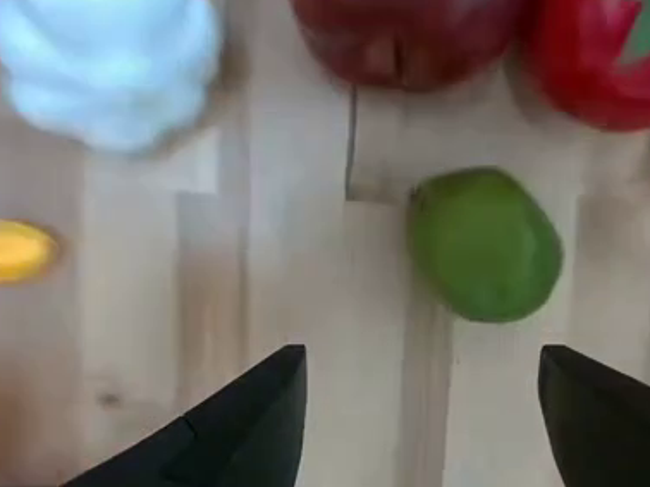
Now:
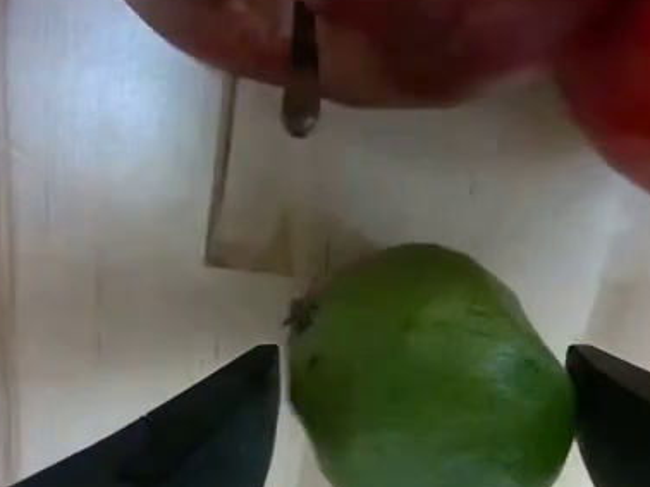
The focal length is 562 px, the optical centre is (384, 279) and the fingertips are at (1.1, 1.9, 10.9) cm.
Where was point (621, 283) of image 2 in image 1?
[592, 200]
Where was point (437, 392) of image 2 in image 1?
[480, 222]
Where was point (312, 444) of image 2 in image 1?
[417, 270]
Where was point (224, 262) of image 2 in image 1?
[356, 197]
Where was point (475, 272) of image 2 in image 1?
[495, 176]
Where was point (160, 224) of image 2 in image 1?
[320, 181]
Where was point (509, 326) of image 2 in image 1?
[514, 194]
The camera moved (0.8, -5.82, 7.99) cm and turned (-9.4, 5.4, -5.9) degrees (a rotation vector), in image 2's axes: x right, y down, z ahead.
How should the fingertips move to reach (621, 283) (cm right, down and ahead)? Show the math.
In image 1: (592, 200)
Lens distortion: small
Without the rotation = (592, 200) rotated by (9.4, -5.4, 5.9) degrees = (551, 127)
Parallax in y = 127 - 283 = -156 px
Pixels from centre = 127 - 279 = -152 px
Depth = (focal length * move down - pixels from centre * move ahead) / parallax = (562 * (-5.82) - (-152) * 7.99) / (-156) = (-3270.84 - (-1214.48)) / (-156) = -2056.36 / (-156) = 13.2 cm
Right of the camera = (x - centre x) * depth / focal length = (621 - 384) * 13.2 / 562 = 5.6 cm
Down from the camera = (y - centre y) * depth / focal length = (283 - 279) * 13.2 / 562 = 0.1 cm
From the fingertips = (right, down, depth) - fingertips = (5.6, 0.1, 13.2) - (1.1, 1.9, 10.9) = (4.5, -1.8, 2.3) cm
If I closed now, would that point be between the fingertips? no
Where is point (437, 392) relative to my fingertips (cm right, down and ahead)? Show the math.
In image 1: (480, 222)
Lens distortion: small
Without the rotation = (480, 222) rotated by (9.4, -5.4, 5.9) degrees = (438, 136)
Parallax in y = 136 - 392 = -256 px
Pixels from centre = 136 - 279 = -143 px
Depth = (focal length * move down - pixels from centre * move ahead) / parallax = (562 * (-5.82) - (-143) * 7.99) / (-256) = (-3270.84 - (-1142.57)) / (-256) = -2128.27 / (-256) = 8.3 cm
Right of the camera = (x - centre x) * depth / focal length = (437 - 384) * 8.3 / 562 = 0.8 cm
Down from the camera = (y - centre y) * depth / focal length = (392 - 279) * 8.3 / 562 = 1.7 cm
From the fingertips = (right, down, depth) - fingertips = (0.8, 1.7, 8.3) - (1.1, 1.9, 10.9) = (-0.3, -0.2, -2.6) cm
If I closed now, would that point be between the fingertips? maybe
